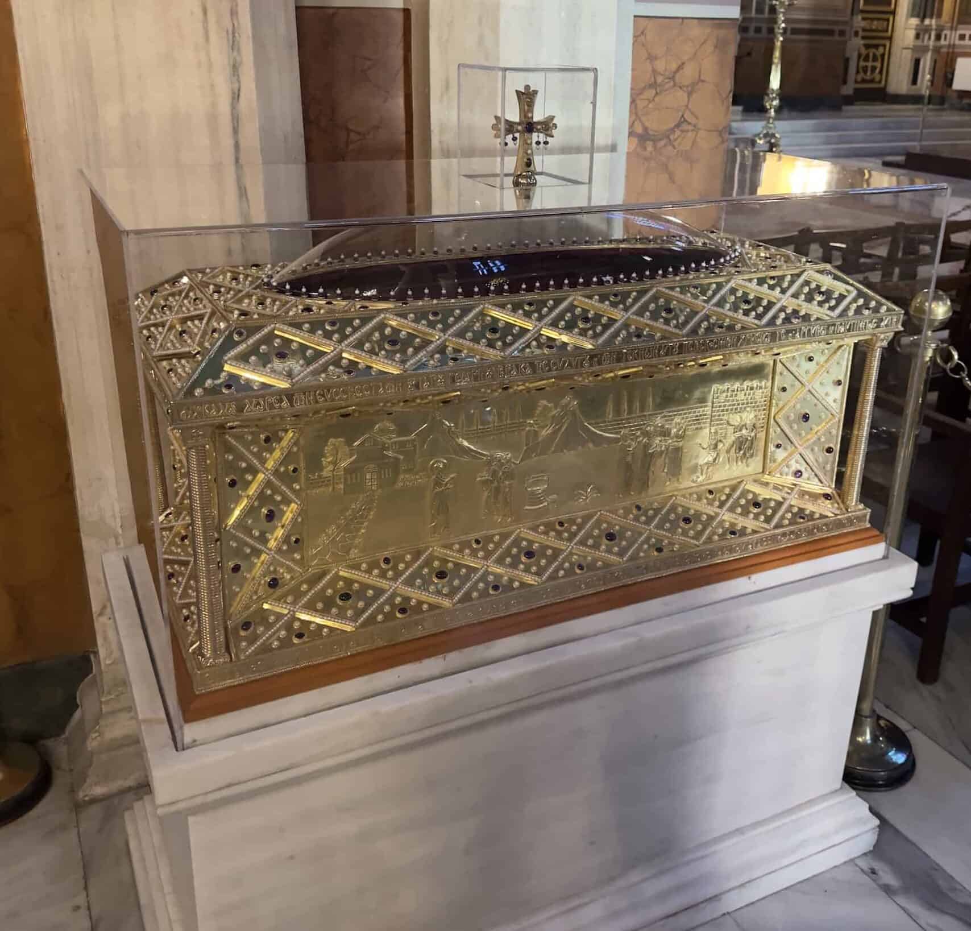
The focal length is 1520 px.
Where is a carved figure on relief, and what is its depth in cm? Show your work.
Pixel: (440, 497)
Opposite edges: (439, 536), (441, 459)
Size in the image = sqrt((441 - 439)^2 + (536 - 459)^2) = 77 px
Actual size: about 11.3 cm
Distance = focal length * actual size / size in the image = 1520 * 11.3 / 77 = 223.1 cm
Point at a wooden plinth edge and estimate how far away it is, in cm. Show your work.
Pixel: (497, 629)
Opposite edges: (182, 707), (881, 537)
Size in the image = sqrt((881 - 182)^2 + (707 - 537)^2) = 719 px
Actual size: about 107.3 cm
Distance = focal length * actual size / size in the image = 1520 * 107.3 / 719 = 226.8 cm
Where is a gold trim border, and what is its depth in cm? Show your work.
Pixel: (501, 604)
Opposite edges: (190, 677), (865, 517)
Size in the image = sqrt((865 - 190)^2 + (677 - 517)^2) = 694 px
Actual size: about 104.7 cm
Distance = focal length * actual size / size in the image = 1520 * 104.7 / 694 = 229.3 cm
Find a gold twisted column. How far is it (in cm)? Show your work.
Pixel: (205, 551)
Opposite edges: (197, 430), (215, 663)
Size in the image = sqrt((215 - 197)^2 + (663 - 430)^2) = 234 px
Actual size: about 31.7 cm
Distance = focal length * actual size / size in the image = 1520 * 31.7 / 234 = 205.9 cm
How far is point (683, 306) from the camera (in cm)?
226.5
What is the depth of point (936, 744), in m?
3.03
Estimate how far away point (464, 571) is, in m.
2.27
